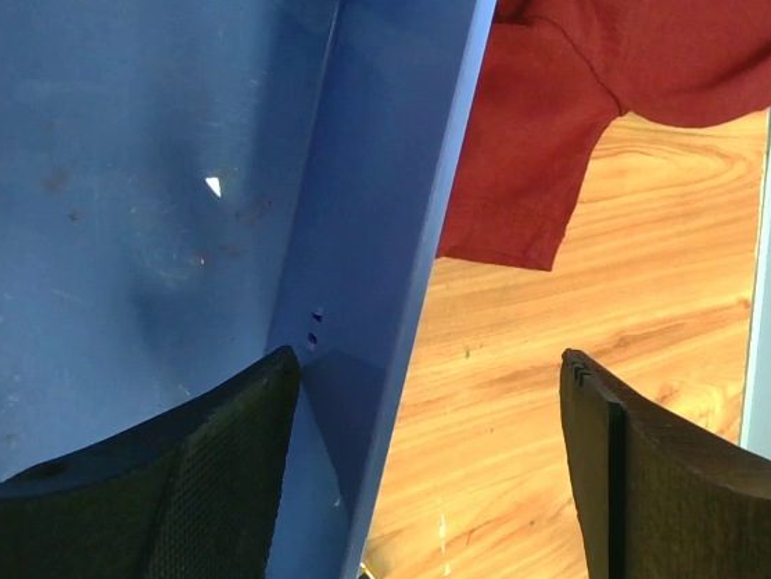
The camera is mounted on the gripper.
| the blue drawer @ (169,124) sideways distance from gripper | 7.4 cm to the left. |
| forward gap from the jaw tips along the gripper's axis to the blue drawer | 6.0 cm. |
